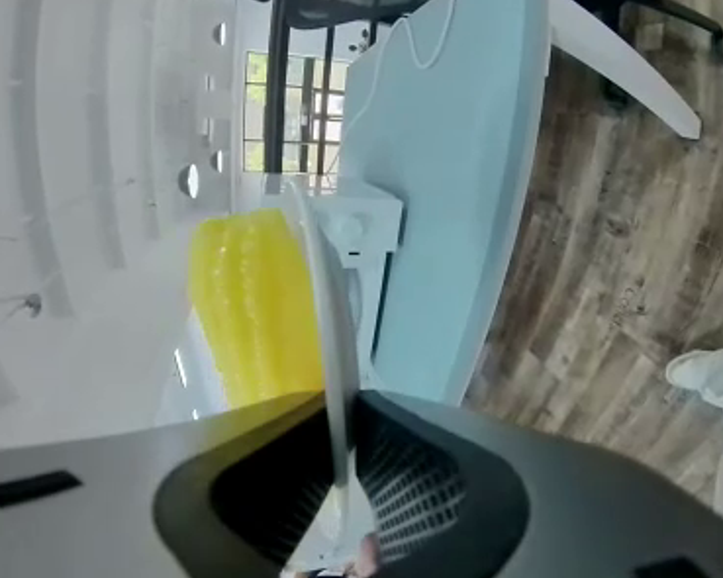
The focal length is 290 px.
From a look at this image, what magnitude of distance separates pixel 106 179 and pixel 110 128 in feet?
2.382

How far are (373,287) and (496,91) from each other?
0.406 meters

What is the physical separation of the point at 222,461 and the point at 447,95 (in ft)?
1.485

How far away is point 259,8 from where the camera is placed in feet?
12.310

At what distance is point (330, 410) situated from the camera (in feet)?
0.324

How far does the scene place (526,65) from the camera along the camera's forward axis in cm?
23.4

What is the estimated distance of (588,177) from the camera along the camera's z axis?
818 mm

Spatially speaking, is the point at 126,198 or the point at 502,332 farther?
the point at 126,198

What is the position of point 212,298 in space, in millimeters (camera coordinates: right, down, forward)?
(-55, 5, 104)

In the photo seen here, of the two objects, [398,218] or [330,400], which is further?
[398,218]

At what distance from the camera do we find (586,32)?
0.844 ft

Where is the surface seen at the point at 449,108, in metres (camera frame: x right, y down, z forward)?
(0.125, -0.247, 0.356)

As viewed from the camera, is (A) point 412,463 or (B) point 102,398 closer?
(A) point 412,463

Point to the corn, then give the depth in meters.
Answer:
(251, 300), 0.103 meters

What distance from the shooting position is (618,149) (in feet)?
2.281

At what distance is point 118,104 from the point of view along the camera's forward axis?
2.943 m

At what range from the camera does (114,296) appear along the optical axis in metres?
3.531

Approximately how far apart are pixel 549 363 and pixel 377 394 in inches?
47.92
